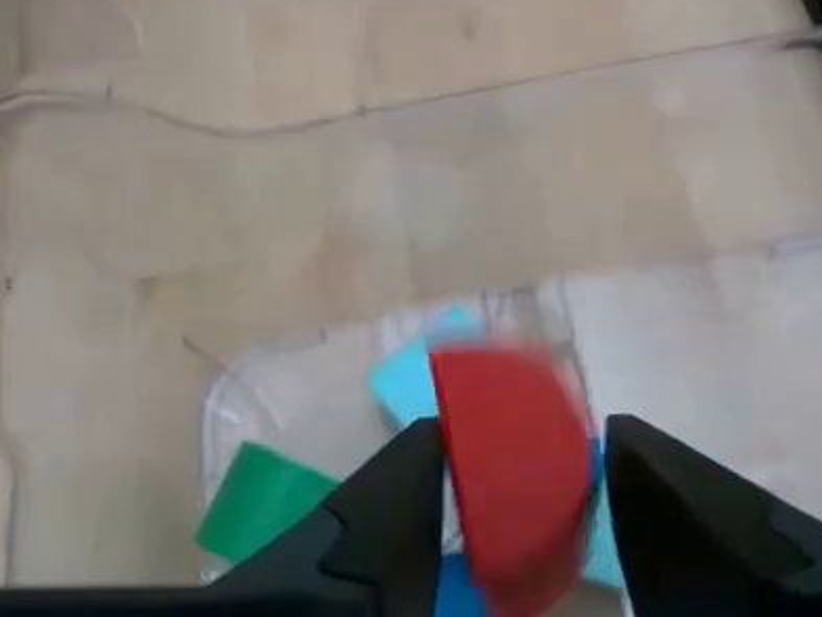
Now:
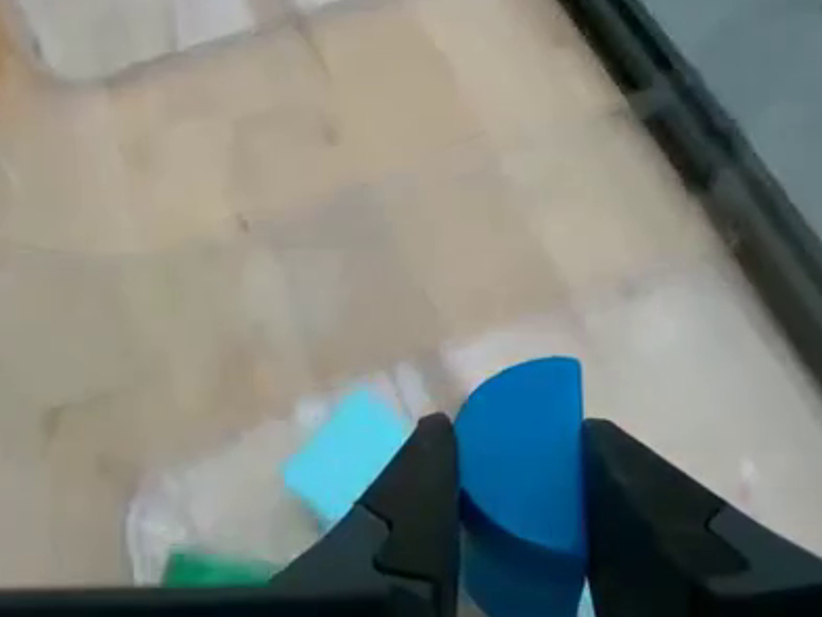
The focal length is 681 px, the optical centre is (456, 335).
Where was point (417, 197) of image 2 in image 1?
[554, 113]
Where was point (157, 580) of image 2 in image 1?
[222, 474]
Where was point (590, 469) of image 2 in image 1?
on the gripper
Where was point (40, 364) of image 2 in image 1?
[142, 231]
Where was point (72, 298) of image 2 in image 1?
[181, 168]
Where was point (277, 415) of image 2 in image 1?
[368, 323]
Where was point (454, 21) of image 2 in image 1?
out of view
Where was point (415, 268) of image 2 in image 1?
[539, 191]
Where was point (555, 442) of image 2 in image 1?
moved
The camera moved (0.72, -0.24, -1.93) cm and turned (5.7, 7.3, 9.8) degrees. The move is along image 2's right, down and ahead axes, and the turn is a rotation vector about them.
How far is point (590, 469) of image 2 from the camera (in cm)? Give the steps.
Match in image 1: it moves with the camera, so can't triangulate
Depth by eye ≈ 9.0 cm
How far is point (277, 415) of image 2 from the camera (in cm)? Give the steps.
Match in image 1: (368, 323)
Lens distortion: small
With the camera's turn undone = (368, 323) rotated by (-5.7, -7.3, -9.8) degrees = (283, 414)
Parallax in x = 283 - 277 = 6 px, too small to triangulate
Depth by eye ≈ 22.9 cm
